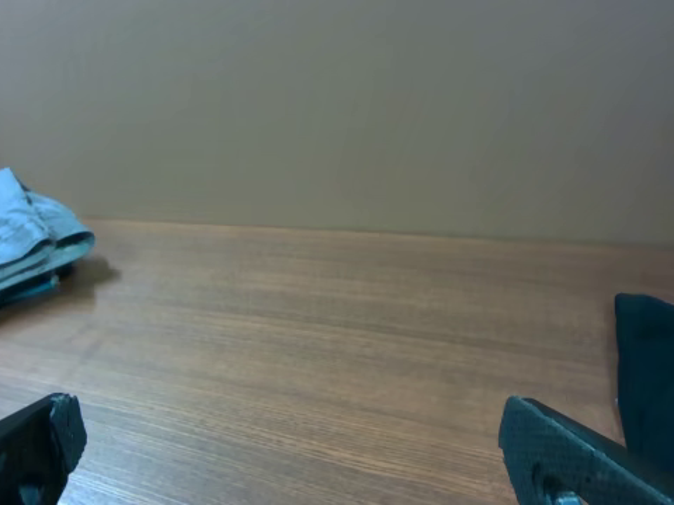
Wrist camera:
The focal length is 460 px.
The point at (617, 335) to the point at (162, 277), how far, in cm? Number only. 48.5
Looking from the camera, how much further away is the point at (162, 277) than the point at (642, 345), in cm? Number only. 17.4
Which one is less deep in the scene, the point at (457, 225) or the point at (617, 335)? point at (617, 335)
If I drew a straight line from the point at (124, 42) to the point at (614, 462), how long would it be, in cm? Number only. 71.3
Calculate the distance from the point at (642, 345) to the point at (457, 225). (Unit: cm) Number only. 26.5
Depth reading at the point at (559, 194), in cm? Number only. 56.0
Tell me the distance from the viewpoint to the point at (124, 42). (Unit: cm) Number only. 60.7
